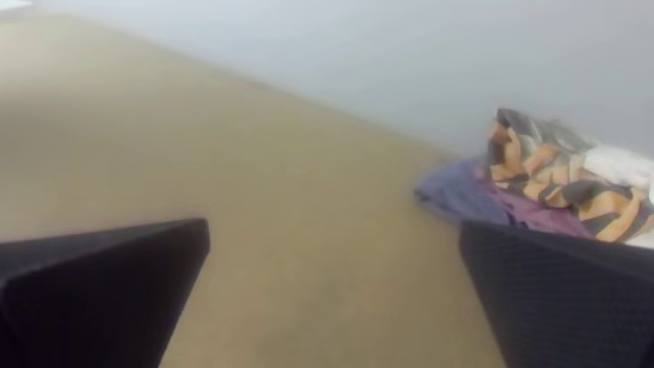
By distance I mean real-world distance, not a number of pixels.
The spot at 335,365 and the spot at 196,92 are 424 mm apart.
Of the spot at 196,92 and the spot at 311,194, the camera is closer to the spot at 311,194.
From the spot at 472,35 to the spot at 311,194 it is 456 mm.
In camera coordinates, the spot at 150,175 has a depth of 345 mm.
